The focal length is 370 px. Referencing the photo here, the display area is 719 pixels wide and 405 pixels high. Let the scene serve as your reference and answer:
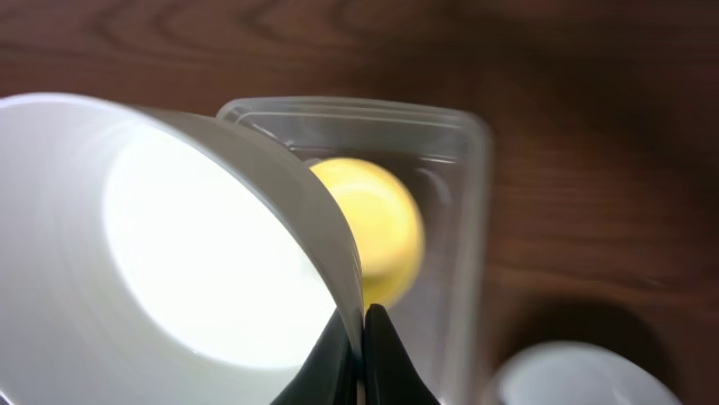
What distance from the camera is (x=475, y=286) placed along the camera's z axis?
300mm

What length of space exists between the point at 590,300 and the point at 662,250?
0.064 metres

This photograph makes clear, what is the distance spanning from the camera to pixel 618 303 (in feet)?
0.902

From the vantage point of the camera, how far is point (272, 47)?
363 mm

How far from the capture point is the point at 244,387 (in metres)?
0.132

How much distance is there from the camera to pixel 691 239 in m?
0.267

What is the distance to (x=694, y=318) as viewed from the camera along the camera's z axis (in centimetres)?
26.3

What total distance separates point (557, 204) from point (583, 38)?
13.8 cm

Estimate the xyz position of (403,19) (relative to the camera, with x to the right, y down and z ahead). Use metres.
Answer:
(0.044, -0.166, 0.334)

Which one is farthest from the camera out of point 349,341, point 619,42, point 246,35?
point 246,35

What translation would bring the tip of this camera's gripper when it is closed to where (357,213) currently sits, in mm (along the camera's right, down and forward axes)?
(2, -25, 209)

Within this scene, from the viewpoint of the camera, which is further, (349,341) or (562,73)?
(562,73)

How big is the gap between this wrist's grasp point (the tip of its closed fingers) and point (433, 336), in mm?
233

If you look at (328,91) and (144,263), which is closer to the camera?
(144,263)

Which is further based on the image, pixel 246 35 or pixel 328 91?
pixel 246 35

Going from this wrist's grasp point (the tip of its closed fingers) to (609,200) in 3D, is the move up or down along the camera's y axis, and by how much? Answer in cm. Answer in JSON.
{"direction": "up", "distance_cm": 3.5}

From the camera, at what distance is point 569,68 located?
297mm

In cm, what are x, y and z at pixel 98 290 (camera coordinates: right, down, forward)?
(-9.1, 3.2, 12.8)

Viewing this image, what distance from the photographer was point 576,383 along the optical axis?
0.277 m

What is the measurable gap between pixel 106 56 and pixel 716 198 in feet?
1.949

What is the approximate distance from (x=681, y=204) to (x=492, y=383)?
0.198 metres

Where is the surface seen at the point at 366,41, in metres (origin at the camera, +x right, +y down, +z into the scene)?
(0.010, -0.149, 0.340)

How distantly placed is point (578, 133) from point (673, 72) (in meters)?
0.081

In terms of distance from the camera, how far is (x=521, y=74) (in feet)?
1.002

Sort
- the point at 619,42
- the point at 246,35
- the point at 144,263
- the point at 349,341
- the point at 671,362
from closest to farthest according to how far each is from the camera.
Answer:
the point at 349,341, the point at 144,263, the point at 671,362, the point at 619,42, the point at 246,35

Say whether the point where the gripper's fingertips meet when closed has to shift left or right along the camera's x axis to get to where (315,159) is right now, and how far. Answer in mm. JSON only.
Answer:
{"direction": "left", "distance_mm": 38}

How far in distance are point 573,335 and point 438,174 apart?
164mm
